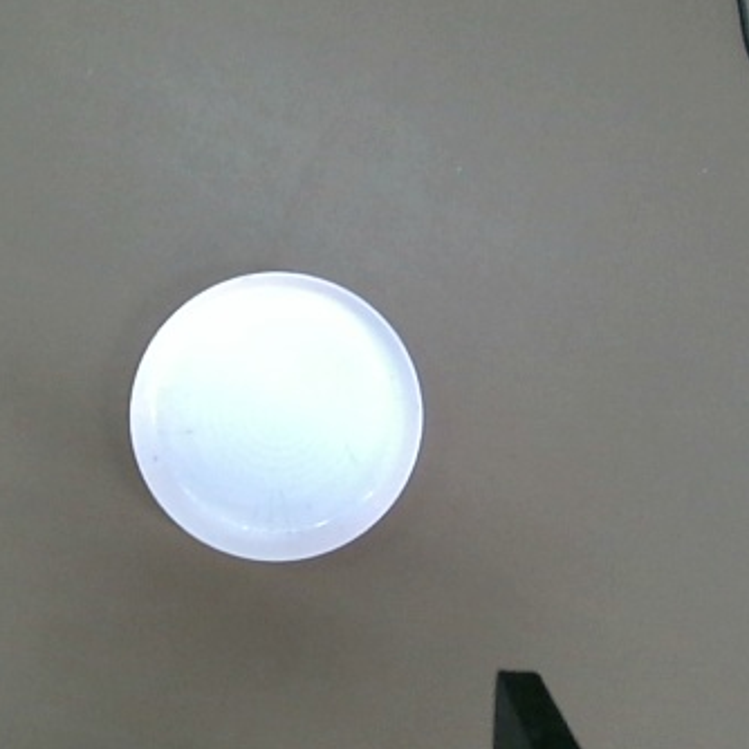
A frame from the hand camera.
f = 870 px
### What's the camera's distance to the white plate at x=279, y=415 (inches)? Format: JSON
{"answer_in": 22.2}

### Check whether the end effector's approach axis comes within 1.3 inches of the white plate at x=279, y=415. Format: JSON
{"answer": true}

